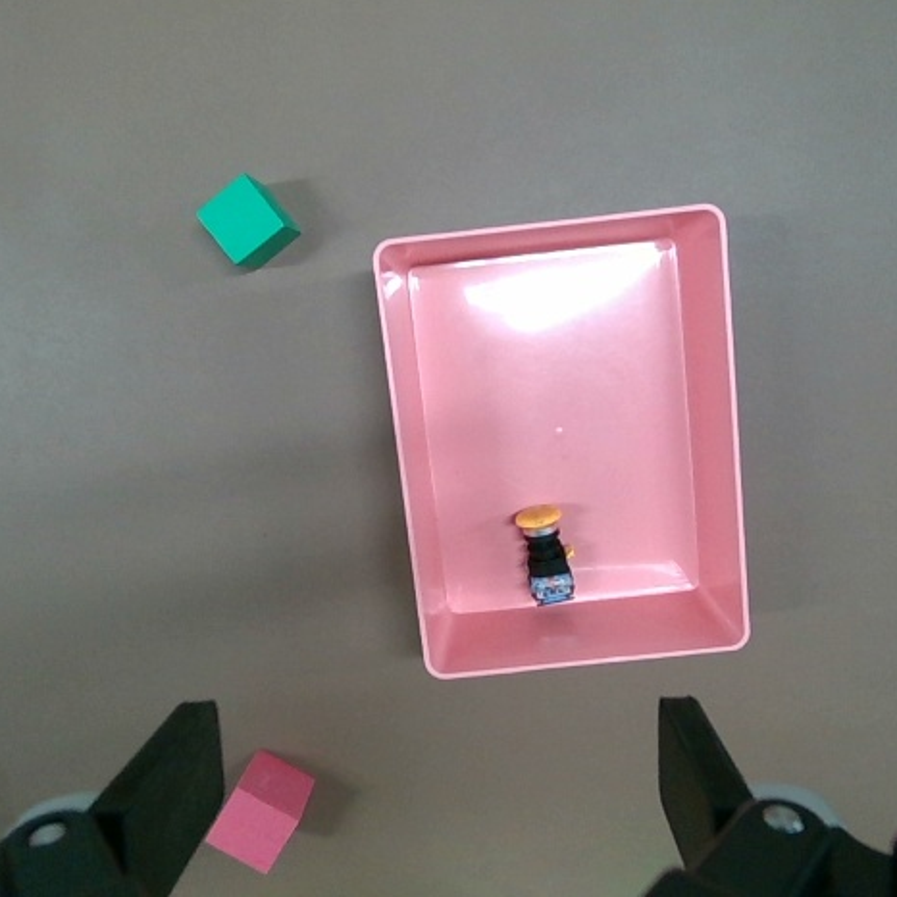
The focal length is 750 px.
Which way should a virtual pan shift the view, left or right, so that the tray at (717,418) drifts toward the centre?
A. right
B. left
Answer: A
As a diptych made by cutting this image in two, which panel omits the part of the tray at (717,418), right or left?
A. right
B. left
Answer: B
